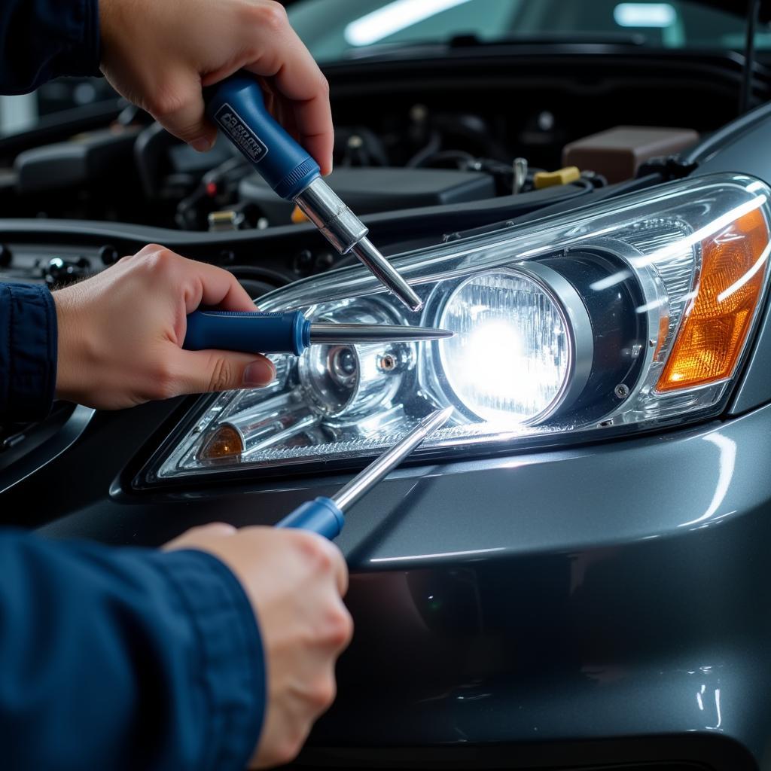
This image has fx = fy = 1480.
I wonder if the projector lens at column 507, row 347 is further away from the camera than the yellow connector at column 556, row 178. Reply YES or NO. NO.
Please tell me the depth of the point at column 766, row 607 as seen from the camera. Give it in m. 1.008 metres.
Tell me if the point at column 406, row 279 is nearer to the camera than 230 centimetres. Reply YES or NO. YES.
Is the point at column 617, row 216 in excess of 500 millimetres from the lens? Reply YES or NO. YES.
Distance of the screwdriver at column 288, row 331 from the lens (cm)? 101.8 centimetres.
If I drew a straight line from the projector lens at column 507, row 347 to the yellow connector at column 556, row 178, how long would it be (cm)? 29.6 centimetres.
